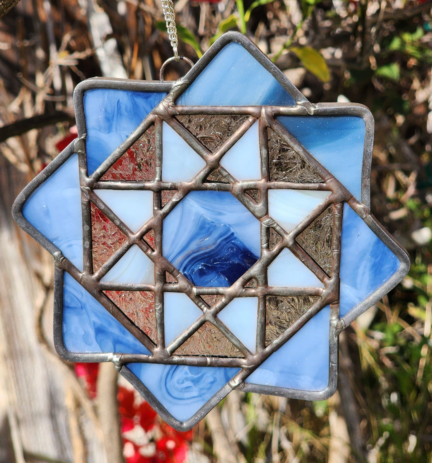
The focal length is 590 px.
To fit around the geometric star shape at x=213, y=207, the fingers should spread 7 inches.
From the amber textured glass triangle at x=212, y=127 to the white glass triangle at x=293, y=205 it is 2 inches.
